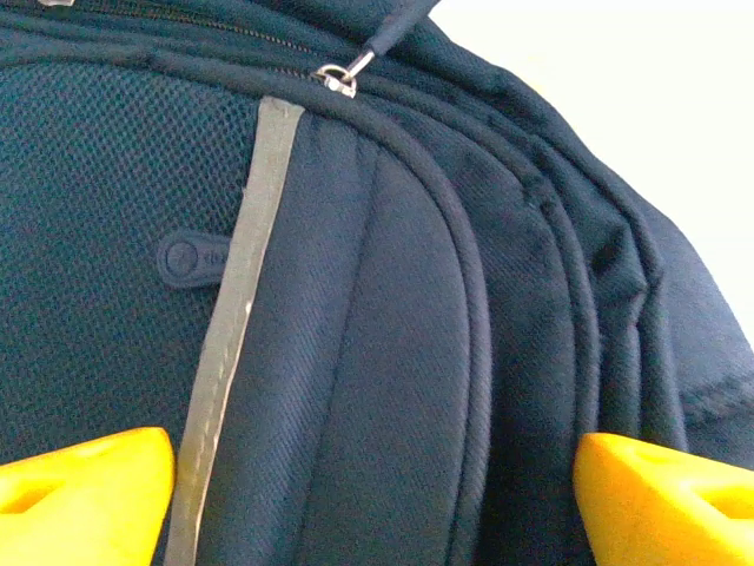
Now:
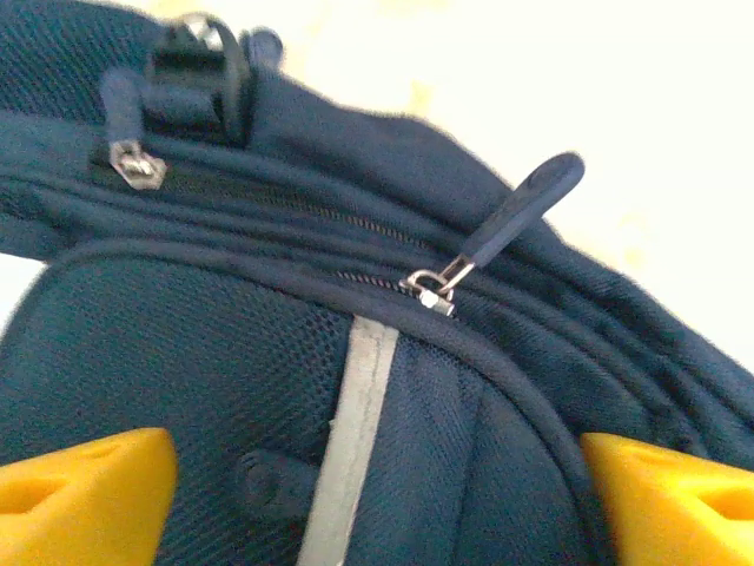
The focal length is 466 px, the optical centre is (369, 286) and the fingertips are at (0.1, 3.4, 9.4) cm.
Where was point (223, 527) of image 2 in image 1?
[149, 298]
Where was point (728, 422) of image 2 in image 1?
[585, 187]
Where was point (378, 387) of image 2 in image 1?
[284, 154]
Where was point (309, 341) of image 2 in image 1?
[223, 125]
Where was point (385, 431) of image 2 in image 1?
[290, 191]
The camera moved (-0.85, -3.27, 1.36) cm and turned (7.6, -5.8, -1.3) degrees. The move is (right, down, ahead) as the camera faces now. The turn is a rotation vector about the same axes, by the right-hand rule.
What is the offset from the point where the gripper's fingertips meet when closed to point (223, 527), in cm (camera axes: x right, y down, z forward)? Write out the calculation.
In image 1: (149, 298)
Lens distortion: small
Corrected for the turn = (149, 298) rotated by (-7.6, 5.8, 1.3) degrees = (201, 354)
Disparity in y = 354 - 527 = -173 px
Pixels from centre = 354 - 286 = 68 px
Depth = (focal length × move down - pixels from centre × move ahead) / disparity = (466 × (-3.27) - 68 × 1.36) / (-173) = (-1523.82 - 92.48) / (-173) = -1616.3 / (-173) = 9.3 cm
Right of the camera = (x - centre x) × depth / focal length = (223 - 369) × 9.3 / 466 = -2.9 cm
Down from the camera = (y - centre y) × depth / focal length = (527 - 286) × 9.3 / 466 = 4.8 cm
Offset = (right, down, depth) - fingertips = (-2.9, 4.8, 9.3) - (0.1, 3.4, 9.4) = (-3.0, 1.4, -0.1) cm
Is that point where the fingertips would close? maybe
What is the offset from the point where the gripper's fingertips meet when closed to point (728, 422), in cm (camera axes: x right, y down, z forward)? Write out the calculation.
In image 1: (585, 187)
Lens distortion: small
Corrected for the turn = (585, 187) rotated by (-7.6, 5.8, 1.3) degrees = (642, 252)
Disparity in y = 252 - 422 = -170 px
Pixels from centre = 252 - 286 = -34 px
Depth = (focal length × move down - pixels from centre × move ahead) / disparity = (466 × (-3.27) - (-34) × 1.36) / (-170) = (-1523.82 - (-46.24)) / (-170) = -1477.58 / (-170) = 8.7 cm
Right of the camera ≈ 6.8 cm
Down from the camera ≈ 2.6 cm
Offset = (right, down, depth) - fingertips = (6.8, 2.6, 8.7) - (0.1, 3.4, 9.4) = (6.7, -0.8, -0.7) cm
Is that point where the fingertips would close? no
